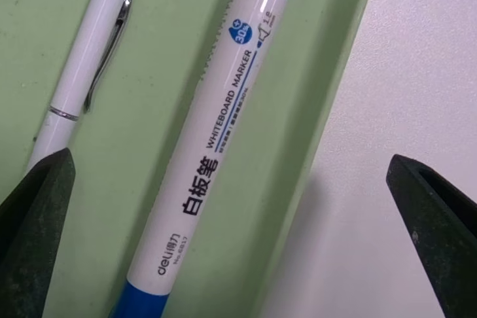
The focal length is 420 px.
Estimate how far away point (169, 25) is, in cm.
13.2
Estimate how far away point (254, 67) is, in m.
0.12
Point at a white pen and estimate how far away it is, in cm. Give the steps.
Location: (109, 6)
Edges: (65, 63), (99, 77)
Size in the image = √((99 − 65)² + (77 − 63)²) = 37 px
Actual size ≈ 1.0 cm
Distance from the camera = focal length × actual size ÷ size in the image = 420 × 1.0 ÷ 37 = 11.4 cm
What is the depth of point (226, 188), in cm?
14.4
